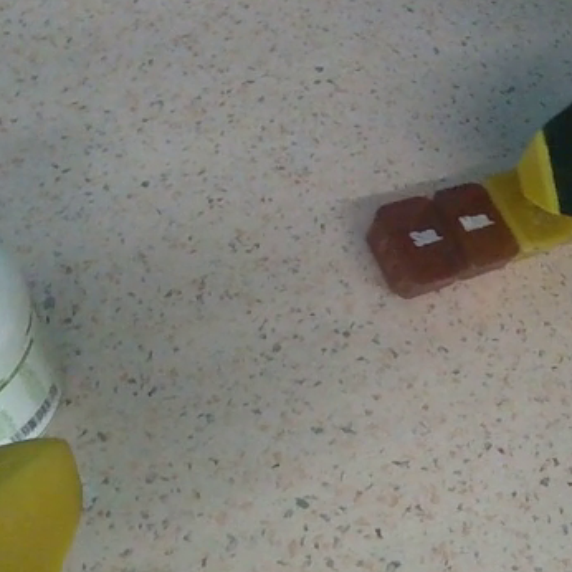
Question: In an upside-down mirrored copy of this picture, flipped only top to bottom, which half holds the part of the yellow box at 519,220: left or right?
Answer: right

Question: Suppose someone pokes the yellow box at 519,220 so it slides right in the picture; does it go away from the centre or toward the centre of the frame?
Answer: away from the centre

